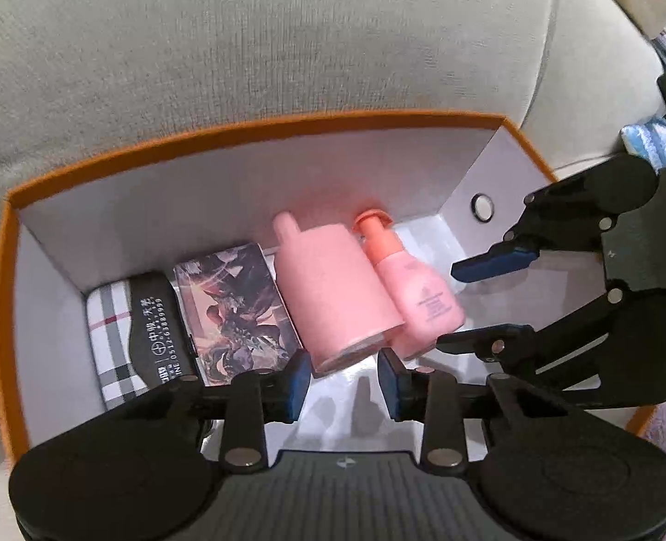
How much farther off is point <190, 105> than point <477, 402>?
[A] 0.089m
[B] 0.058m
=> B
